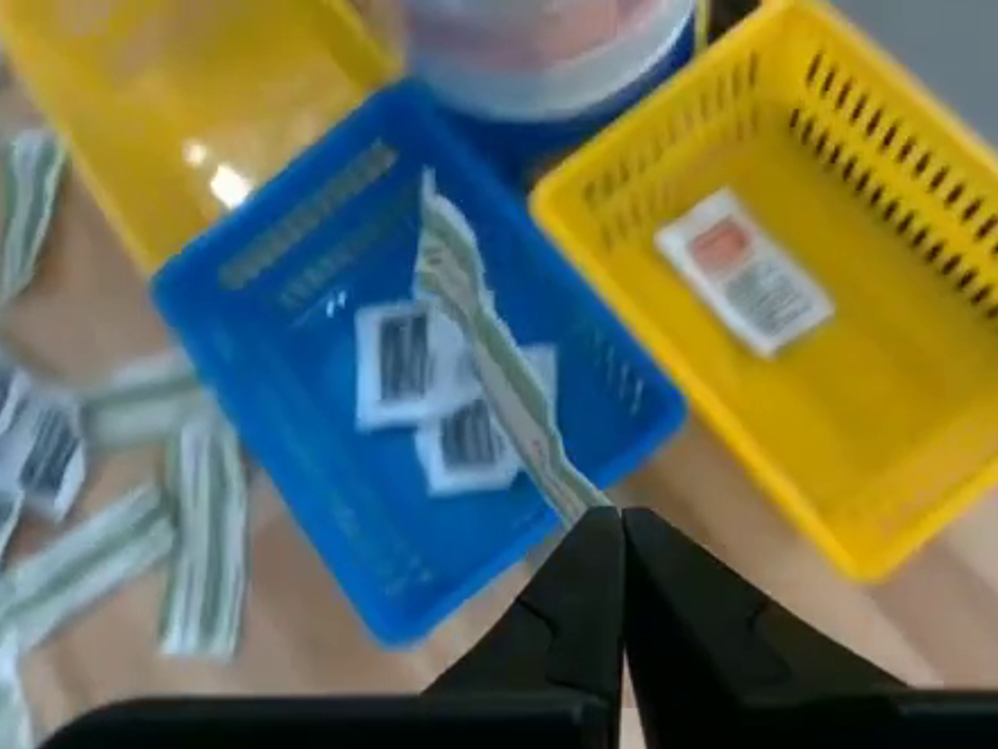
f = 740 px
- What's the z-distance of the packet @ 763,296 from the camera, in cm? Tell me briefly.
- Approximately 26.7 cm.
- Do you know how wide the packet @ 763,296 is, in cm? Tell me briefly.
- Probably around 3.3 cm.
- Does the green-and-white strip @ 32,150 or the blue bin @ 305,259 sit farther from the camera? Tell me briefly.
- The green-and-white strip sits farther back.
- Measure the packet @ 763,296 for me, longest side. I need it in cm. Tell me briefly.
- Maybe 6.1 cm.
